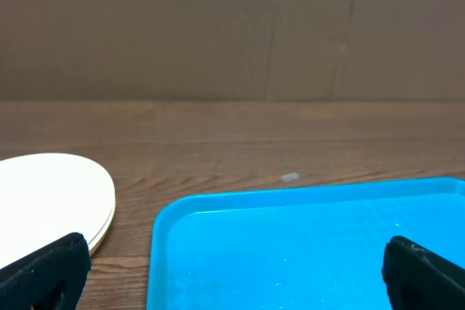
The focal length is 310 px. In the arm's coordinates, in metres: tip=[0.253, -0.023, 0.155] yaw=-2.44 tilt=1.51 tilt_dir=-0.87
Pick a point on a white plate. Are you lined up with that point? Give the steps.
White plate: pixel (35, 197)
Going straight down, the gripper lands: below the picture
Error right in the picture ~ -0.217 m
Error up in the picture ~ 0.200 m
Picture right, in the arm's axes = (cos(yaw), sin(yaw)) = (cos(-2.44), sin(-2.44)) = (-0.764, -0.645)
Picture up, in the arm's axes = (-sin(yaw), cos(yaw)) = (0.645, -0.764)
Move = error right * picture right + error up * picture up = -0.217 * (-0.764, -0.645) + 0.200 * (0.645, -0.764) = (0.295, -0.013) m
Target = tip + move = (0.253, -0.023) + (0.295, -0.013) = (0.548, -0.036) m
Length of the move = sqrt(0.295**2 + (-0.013)**2) = 0.295 m
Lined up (within 0.02 m)? 0.295 >= 0.02, so no
